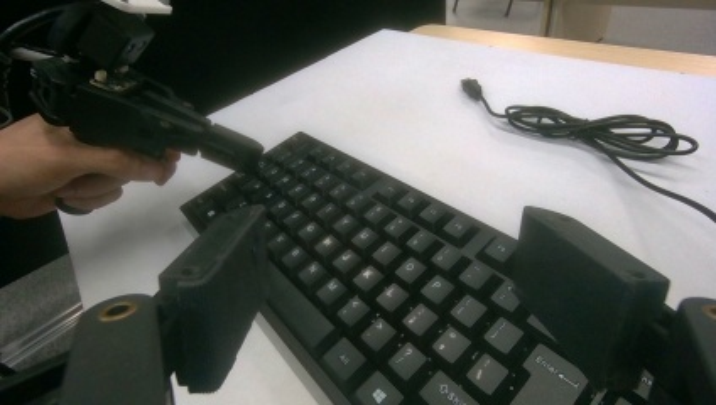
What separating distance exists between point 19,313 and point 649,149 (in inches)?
63.06

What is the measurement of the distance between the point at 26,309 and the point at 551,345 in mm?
1539

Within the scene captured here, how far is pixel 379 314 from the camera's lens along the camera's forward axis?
0.186 m

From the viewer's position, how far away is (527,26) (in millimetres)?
2024

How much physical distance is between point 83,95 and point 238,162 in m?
0.095

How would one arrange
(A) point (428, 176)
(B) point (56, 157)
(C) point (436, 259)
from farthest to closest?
(A) point (428, 176) > (B) point (56, 157) > (C) point (436, 259)

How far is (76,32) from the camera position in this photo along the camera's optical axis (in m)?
0.209

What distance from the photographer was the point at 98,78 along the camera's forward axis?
219mm

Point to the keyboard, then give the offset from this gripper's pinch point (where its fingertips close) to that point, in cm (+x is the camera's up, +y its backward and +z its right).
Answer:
(380, 253), offset (-2.0, -9.7, 0.5)

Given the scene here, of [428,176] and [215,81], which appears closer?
[428,176]

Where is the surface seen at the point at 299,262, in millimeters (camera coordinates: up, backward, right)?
(-35, -217, -34)

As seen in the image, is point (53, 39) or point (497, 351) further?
point (53, 39)

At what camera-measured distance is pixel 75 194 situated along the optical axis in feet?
0.820

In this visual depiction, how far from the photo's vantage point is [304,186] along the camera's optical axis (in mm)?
270

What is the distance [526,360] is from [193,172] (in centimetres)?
32.1

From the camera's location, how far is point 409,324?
174 millimetres

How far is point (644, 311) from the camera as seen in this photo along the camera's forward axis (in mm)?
66

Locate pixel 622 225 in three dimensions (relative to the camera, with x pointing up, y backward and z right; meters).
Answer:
(-0.013, -0.219, 0.160)
